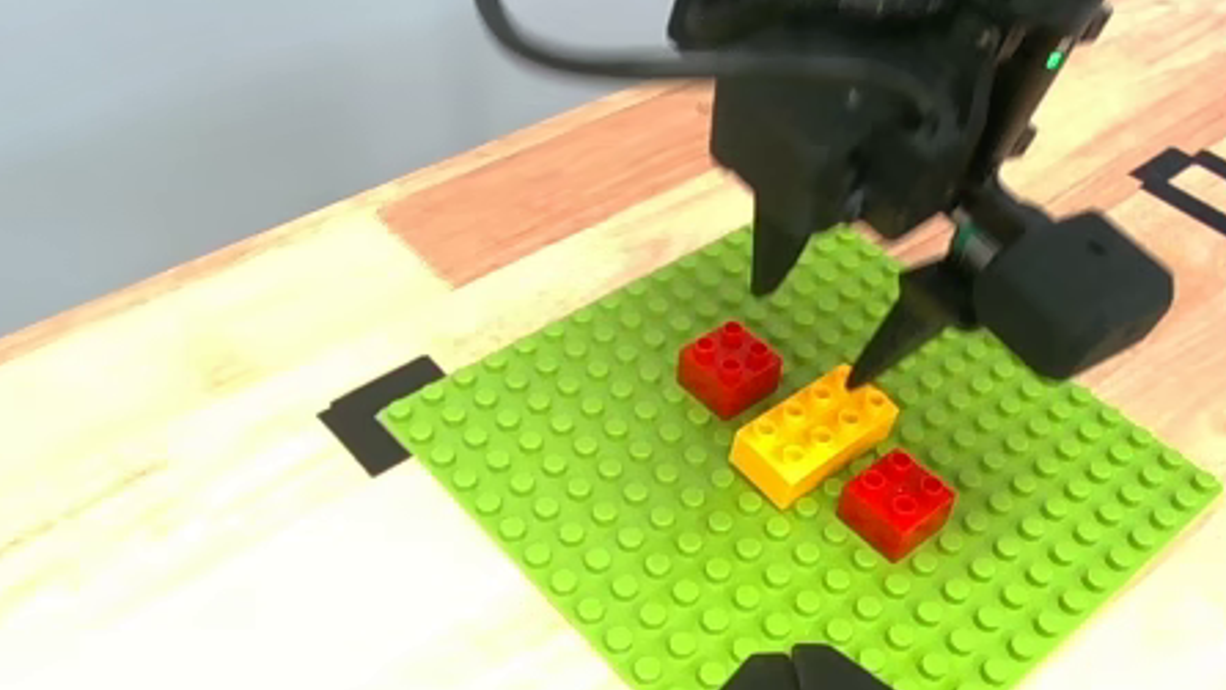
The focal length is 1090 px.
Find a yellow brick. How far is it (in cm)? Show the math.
Pixel: (795, 443)
Opposite edges: (789, 399), (838, 469)
Apparent size = √((838 - 789)² + (469 - 399)²) = 85 px
Real size ≈ 3.5 cm
Distance = focal length × real size / apparent size = 1090 × 3.5 / 85 = 44.9 cm
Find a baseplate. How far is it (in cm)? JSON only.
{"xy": [570, 441], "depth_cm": 44.4}
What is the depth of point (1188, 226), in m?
0.58
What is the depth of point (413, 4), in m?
1.08
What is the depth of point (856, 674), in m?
0.10
